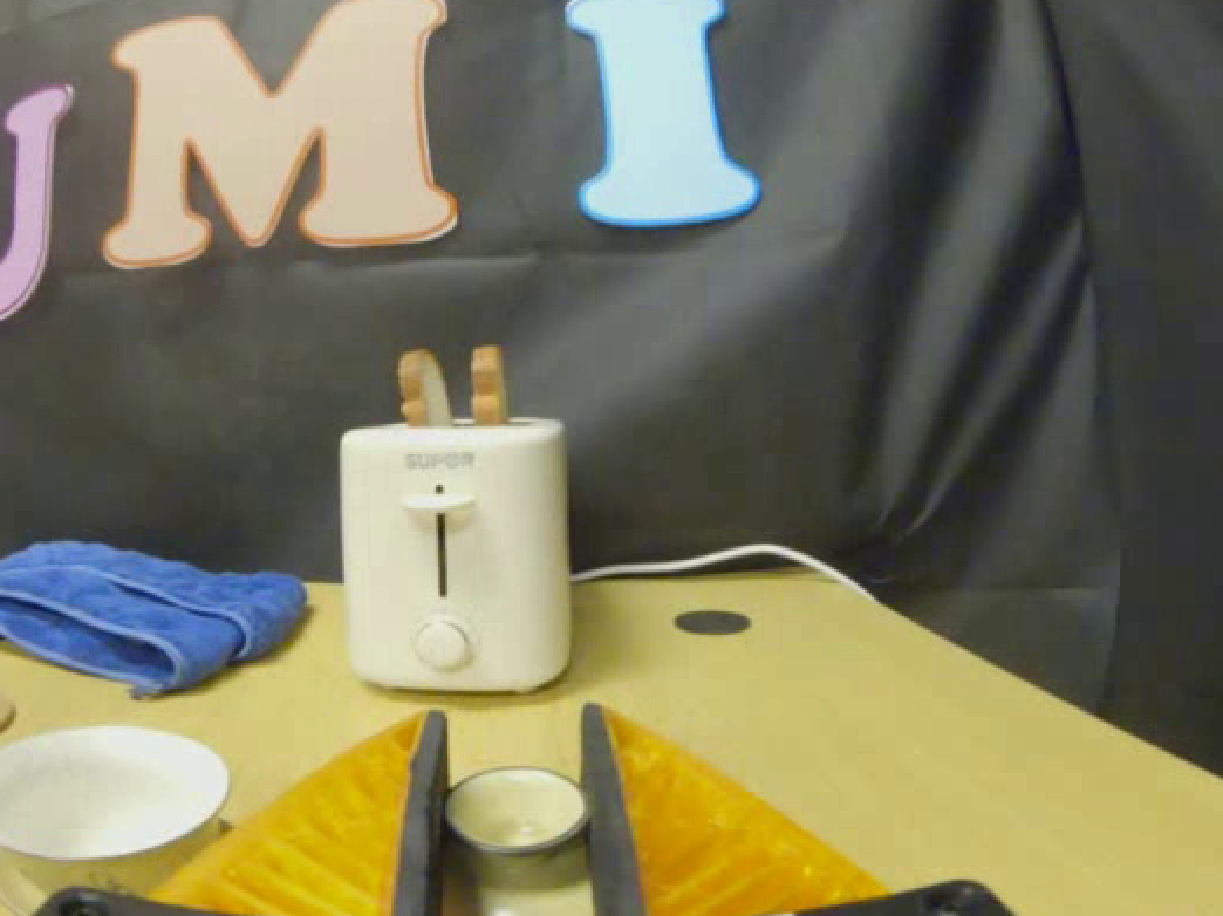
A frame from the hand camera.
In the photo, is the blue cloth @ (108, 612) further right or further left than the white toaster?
Left
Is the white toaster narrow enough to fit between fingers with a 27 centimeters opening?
Yes
